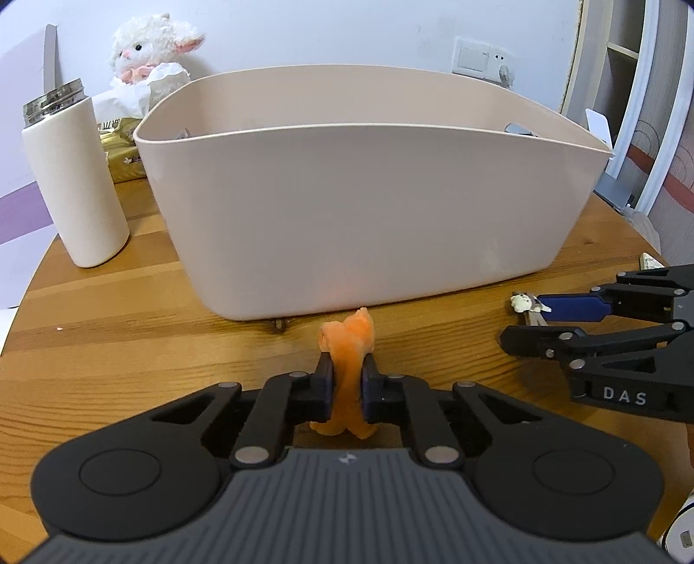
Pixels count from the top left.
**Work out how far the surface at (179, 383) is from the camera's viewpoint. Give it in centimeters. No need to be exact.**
15

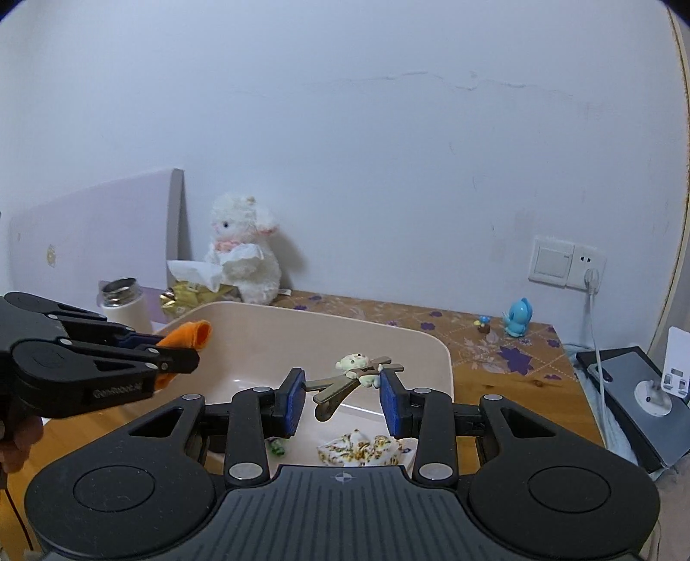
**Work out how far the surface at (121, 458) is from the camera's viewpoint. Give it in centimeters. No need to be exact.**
5

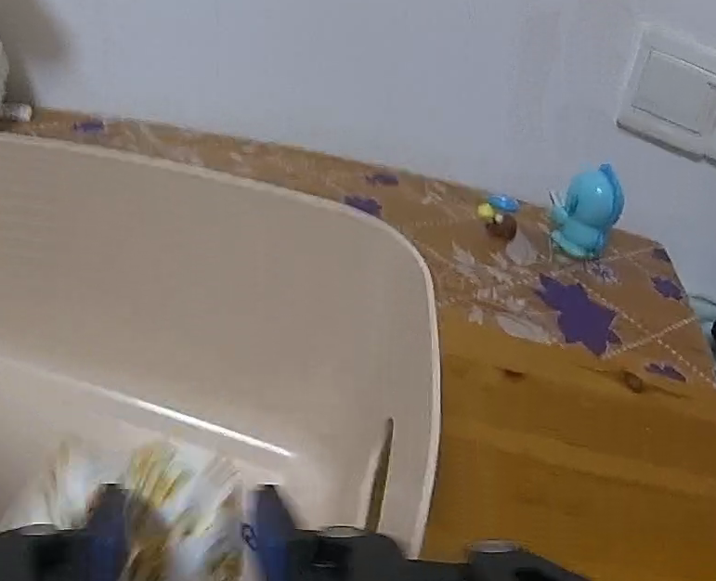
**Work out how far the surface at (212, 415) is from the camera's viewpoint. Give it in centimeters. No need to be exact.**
29

